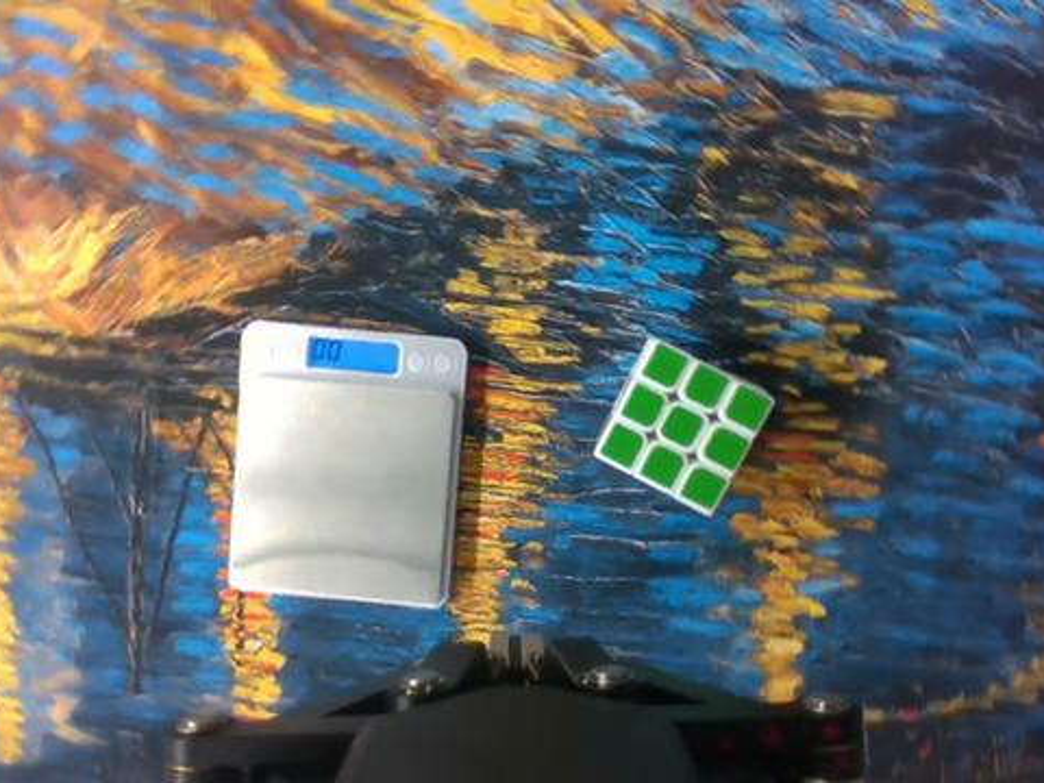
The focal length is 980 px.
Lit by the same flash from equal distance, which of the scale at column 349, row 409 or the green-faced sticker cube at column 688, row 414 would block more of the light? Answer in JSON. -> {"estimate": "the scale"}
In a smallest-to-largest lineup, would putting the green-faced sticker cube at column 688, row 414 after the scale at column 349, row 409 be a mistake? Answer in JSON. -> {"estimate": "yes"}
